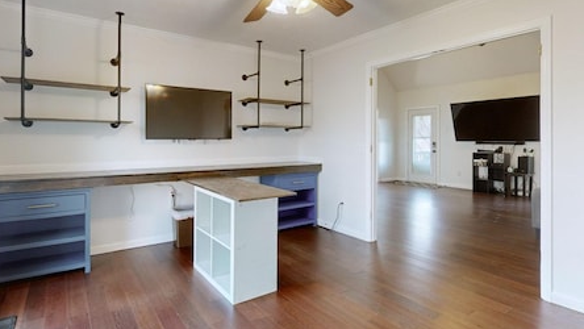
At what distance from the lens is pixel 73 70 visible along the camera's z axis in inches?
121

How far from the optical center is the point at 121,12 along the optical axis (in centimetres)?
295

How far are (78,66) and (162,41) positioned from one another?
908mm

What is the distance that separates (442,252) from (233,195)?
94.6 inches

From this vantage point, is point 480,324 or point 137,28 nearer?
point 480,324

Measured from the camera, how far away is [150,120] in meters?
3.46

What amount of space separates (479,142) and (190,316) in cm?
733

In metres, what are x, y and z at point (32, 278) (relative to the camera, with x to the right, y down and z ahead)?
(-2.16, 0.93, 2.68)

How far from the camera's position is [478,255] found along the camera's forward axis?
11.8 feet

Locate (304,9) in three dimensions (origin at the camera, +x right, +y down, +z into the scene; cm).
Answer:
(7, -103, 219)

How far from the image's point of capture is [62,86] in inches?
113

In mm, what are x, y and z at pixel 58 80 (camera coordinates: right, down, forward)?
(-2239, -801, 2979)

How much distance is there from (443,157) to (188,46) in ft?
22.2

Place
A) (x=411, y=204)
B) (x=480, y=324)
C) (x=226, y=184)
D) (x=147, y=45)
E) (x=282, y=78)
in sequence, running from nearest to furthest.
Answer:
(x=480, y=324) < (x=226, y=184) < (x=147, y=45) < (x=282, y=78) < (x=411, y=204)

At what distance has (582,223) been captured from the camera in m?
2.52

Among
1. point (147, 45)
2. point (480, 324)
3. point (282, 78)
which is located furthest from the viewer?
point (282, 78)

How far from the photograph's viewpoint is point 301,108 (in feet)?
15.6

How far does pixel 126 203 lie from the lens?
11.3 feet

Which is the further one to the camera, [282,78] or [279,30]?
[282,78]

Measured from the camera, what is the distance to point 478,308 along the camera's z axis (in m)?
2.53

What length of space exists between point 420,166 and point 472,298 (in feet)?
21.7

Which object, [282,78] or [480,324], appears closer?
[480,324]

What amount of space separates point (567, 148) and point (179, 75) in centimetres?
353
